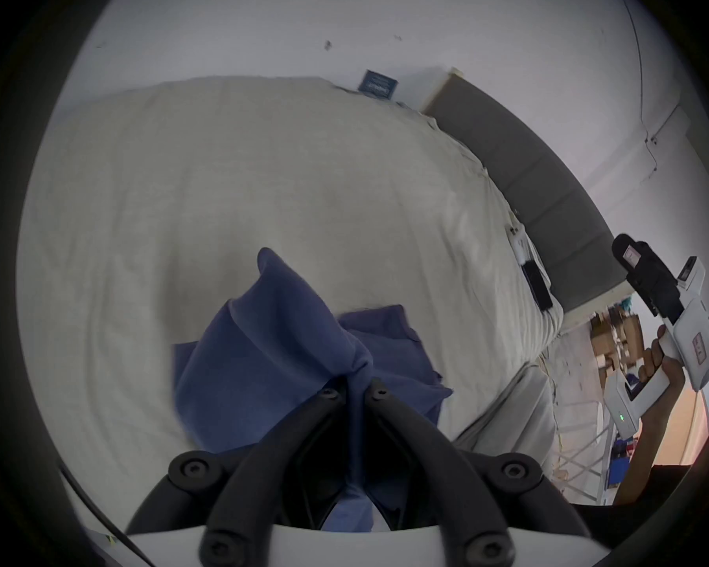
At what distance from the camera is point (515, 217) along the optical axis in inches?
24.27

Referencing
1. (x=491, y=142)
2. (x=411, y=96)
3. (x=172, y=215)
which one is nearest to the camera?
(x=172, y=215)

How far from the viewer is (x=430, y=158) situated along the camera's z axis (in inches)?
22.45

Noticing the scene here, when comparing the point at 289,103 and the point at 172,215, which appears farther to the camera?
the point at 289,103

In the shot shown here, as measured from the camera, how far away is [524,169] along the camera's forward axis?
565 mm

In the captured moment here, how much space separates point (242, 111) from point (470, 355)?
68.5 cm

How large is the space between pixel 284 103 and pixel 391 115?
41.9cm

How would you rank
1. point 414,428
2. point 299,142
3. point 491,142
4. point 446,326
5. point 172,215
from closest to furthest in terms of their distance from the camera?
point 414,428
point 172,215
point 446,326
point 299,142
point 491,142

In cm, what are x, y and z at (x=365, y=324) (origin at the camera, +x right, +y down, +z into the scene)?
(1.4, 5.0, 26.5)

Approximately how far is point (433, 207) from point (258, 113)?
0.460 m

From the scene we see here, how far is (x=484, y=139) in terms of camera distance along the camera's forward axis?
2.189ft

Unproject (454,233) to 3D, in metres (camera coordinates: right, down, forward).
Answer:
(0.217, -0.107, 0.444)

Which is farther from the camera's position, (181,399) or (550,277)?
(550,277)

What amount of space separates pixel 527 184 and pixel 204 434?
971mm

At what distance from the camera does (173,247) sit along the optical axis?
0.677 ft

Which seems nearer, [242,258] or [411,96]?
[242,258]

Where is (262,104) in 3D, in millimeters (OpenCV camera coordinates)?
(-234, -450, 411)

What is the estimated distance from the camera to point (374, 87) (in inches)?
31.24

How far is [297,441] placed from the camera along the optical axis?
59 millimetres

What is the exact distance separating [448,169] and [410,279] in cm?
46.3

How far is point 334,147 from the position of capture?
0.411m

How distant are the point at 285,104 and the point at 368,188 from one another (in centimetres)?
36.9

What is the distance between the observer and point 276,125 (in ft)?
1.251
